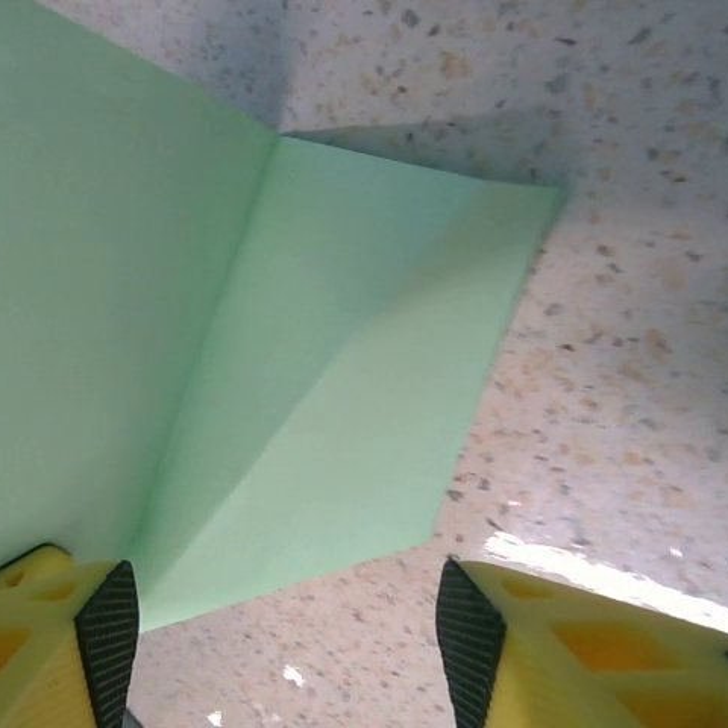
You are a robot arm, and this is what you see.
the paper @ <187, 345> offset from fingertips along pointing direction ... 10 cm
